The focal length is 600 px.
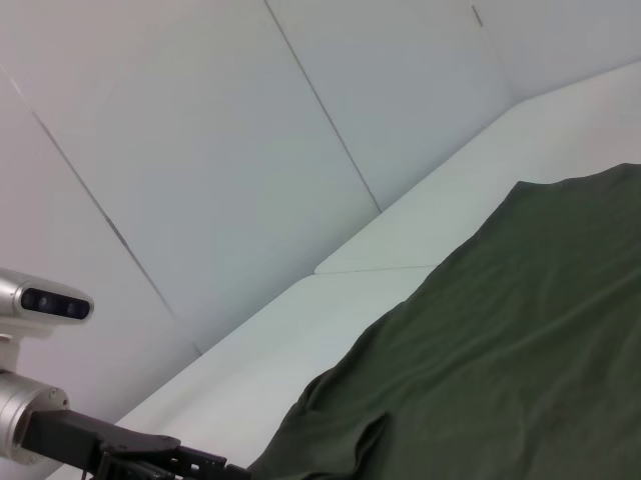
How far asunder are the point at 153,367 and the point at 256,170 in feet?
1.095

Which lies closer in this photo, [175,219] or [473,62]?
[175,219]

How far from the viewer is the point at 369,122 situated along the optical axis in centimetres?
105.5

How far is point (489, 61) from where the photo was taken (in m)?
1.200

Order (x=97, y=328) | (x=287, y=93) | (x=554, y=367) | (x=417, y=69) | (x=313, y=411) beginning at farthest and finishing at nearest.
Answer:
(x=417, y=69)
(x=287, y=93)
(x=97, y=328)
(x=313, y=411)
(x=554, y=367)

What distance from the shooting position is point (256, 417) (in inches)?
22.84

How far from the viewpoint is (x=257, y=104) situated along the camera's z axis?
37.74 inches

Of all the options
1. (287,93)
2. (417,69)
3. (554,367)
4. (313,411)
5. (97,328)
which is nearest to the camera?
(554,367)

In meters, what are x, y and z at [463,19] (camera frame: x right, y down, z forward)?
(0.262, -0.429, 1.172)

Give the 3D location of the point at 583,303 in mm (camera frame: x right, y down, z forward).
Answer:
(186, 44, 444)

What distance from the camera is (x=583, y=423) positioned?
337 mm

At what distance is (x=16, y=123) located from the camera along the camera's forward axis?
79.4cm

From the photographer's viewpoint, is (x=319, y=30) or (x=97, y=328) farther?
(x=319, y=30)

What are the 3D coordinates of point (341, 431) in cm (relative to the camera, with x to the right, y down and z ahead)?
(1.1, 14.2, 45.7)

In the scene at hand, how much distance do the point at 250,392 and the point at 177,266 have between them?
0.314 m

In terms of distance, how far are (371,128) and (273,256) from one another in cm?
28.9

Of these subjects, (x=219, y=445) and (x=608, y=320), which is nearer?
(x=608, y=320)

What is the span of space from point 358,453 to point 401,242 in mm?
447

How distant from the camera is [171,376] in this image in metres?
0.888

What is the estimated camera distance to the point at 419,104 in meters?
1.113

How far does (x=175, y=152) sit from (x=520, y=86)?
70.5 cm

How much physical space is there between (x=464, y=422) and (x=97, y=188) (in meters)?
0.634

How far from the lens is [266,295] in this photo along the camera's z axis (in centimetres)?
95.7
